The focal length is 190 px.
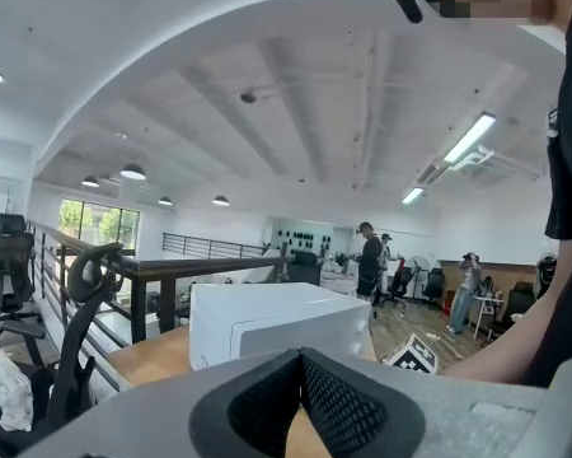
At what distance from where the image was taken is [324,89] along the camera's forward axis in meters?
2.689

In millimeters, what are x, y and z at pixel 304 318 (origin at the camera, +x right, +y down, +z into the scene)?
(36, 182, 363)

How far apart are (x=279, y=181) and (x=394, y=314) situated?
16.336ft

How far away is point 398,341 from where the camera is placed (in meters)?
2.353

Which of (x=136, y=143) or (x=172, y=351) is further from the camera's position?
(x=136, y=143)

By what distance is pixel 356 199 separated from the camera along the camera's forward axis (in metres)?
5.618

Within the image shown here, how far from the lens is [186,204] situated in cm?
625.8

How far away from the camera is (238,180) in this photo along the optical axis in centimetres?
630.3

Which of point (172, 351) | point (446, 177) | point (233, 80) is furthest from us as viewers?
point (446, 177)

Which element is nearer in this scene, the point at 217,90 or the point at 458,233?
the point at 217,90

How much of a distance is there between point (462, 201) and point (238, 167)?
6535mm

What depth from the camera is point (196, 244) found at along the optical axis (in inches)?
231.12

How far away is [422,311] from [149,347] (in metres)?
5.424

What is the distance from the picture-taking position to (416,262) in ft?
15.672

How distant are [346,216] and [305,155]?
7.054 ft

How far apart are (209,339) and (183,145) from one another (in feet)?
18.312

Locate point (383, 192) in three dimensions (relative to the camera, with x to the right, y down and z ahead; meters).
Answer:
(2.947, -1.159, 5.451)

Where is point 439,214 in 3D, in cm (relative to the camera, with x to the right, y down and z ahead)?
(462.9, -55.0, 486.3)

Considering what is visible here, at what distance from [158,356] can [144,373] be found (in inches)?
3.54

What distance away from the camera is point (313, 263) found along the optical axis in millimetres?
2352

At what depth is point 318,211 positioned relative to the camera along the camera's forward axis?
5775 mm

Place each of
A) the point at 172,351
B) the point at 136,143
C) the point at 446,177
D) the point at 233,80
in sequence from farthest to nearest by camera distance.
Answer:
the point at 136,143
the point at 446,177
the point at 233,80
the point at 172,351

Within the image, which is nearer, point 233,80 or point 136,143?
point 233,80
